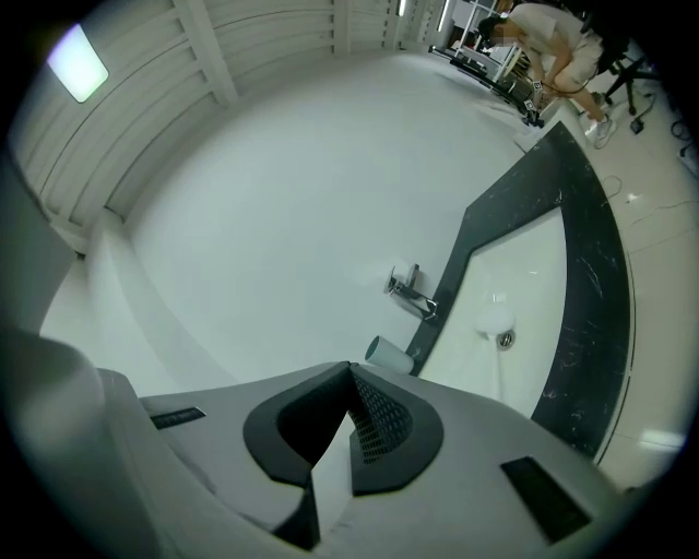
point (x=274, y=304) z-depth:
57.9 cm
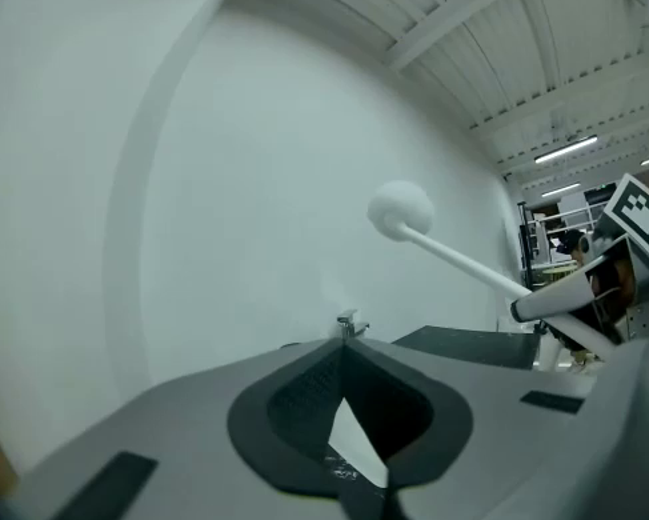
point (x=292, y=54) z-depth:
77.7 cm
